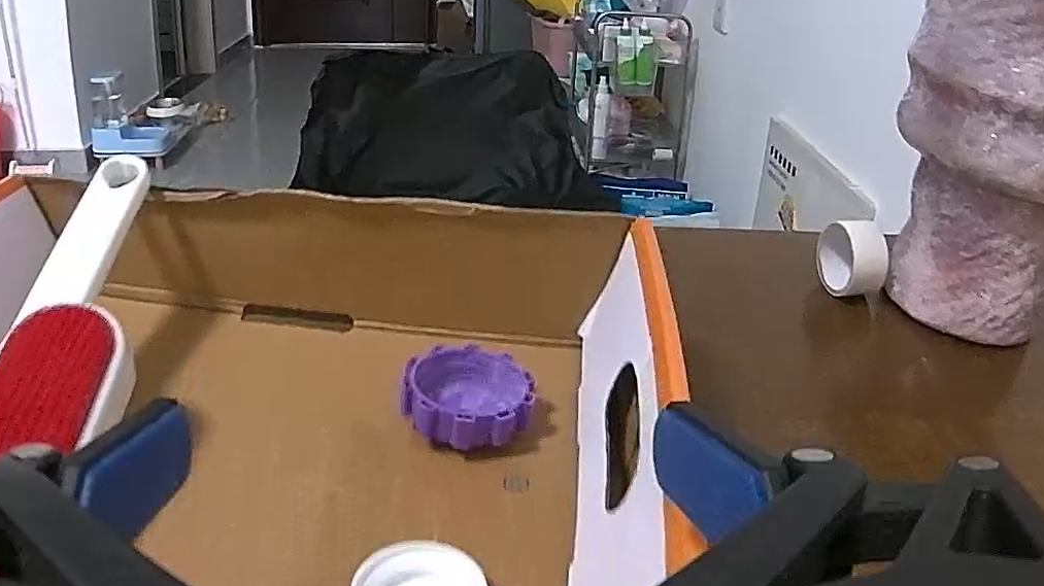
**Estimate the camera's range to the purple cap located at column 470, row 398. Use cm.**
29.9 cm

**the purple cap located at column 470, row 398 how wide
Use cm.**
5.4 cm

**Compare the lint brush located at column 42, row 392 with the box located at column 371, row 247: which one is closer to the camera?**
the lint brush

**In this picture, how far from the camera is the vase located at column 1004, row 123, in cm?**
30.2 cm

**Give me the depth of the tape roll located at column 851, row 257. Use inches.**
15.4 in

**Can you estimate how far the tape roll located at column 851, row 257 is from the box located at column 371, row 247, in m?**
0.270 m

